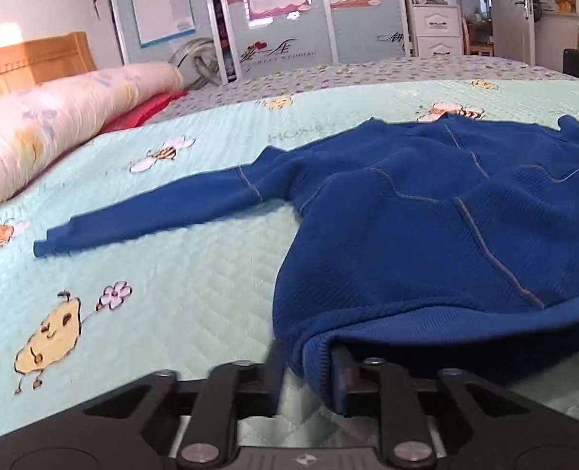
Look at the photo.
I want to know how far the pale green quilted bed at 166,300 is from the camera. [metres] 0.267 m
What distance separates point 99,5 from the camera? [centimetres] 179.2 cm
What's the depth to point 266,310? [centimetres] 23.8 cm
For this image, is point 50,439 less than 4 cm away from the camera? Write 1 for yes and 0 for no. 0
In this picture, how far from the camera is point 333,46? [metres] 2.251 m
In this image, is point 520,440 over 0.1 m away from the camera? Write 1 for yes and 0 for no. 0
